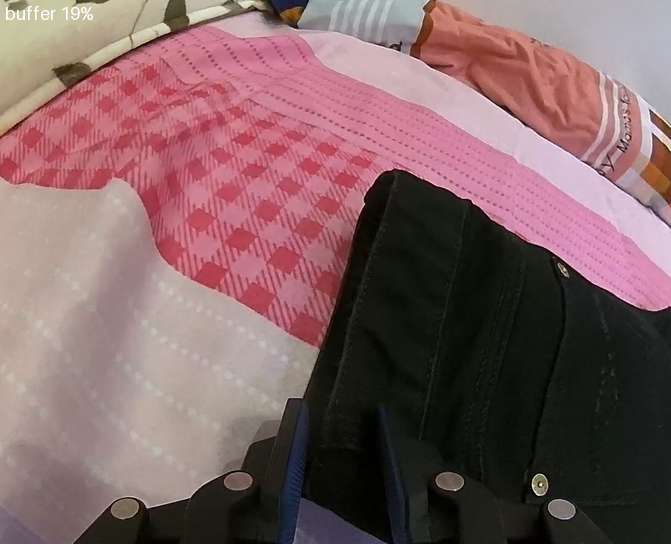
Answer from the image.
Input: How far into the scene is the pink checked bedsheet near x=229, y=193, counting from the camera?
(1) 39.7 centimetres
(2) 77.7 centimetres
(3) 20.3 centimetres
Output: 3
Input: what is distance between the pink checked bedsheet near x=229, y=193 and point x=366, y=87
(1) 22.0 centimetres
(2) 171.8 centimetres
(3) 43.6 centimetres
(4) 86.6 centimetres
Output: 1
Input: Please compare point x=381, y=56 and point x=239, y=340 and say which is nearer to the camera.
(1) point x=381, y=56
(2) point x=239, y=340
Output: 2
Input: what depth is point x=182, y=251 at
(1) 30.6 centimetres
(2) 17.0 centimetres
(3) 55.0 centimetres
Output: 2
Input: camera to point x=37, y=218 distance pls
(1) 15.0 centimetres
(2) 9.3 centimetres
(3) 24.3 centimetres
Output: 1
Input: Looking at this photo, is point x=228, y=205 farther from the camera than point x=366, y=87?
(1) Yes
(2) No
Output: 2
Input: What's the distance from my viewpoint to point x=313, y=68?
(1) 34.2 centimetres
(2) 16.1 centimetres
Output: 1
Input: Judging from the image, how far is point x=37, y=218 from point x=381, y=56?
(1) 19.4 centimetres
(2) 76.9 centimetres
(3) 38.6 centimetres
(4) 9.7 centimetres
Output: 3
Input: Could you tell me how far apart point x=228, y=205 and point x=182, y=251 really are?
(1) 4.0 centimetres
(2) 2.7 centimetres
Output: 1
